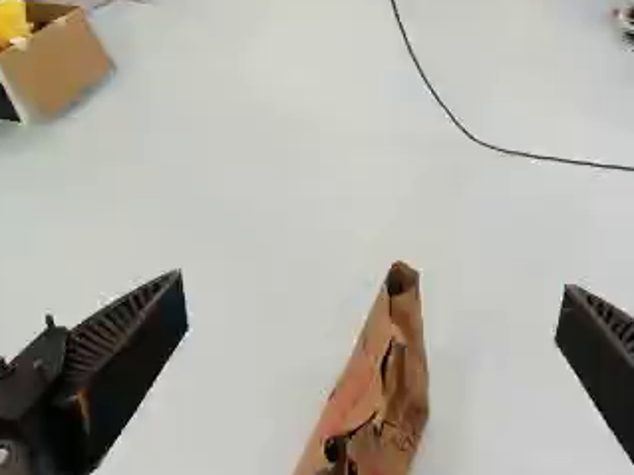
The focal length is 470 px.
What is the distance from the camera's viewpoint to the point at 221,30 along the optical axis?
2.405 meters

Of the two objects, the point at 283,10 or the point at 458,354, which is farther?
the point at 283,10

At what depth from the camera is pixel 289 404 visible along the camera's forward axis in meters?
1.062

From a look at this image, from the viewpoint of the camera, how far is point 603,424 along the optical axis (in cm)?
97.3

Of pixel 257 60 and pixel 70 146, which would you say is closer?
pixel 70 146

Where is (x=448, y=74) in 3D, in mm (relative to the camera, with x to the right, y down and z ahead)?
(580, -731, 2006)

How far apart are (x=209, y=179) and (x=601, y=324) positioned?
1.521 meters

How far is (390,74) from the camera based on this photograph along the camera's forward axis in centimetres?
202.1

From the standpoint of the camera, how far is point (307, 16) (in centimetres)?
248.6

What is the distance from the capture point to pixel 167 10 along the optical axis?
2592 mm

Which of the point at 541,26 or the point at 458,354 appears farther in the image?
the point at 541,26

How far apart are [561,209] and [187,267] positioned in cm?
110.9

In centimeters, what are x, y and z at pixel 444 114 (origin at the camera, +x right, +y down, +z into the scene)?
(49.6, -48.8, 178.4)

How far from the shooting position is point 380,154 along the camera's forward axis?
163.6 centimetres

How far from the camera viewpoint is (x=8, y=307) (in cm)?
128.8

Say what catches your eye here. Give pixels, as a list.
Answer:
- brown paper grocery bag [366,426]
- black cable [513,150]

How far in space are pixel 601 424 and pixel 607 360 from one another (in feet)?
3.385

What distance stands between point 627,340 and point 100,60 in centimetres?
223.2
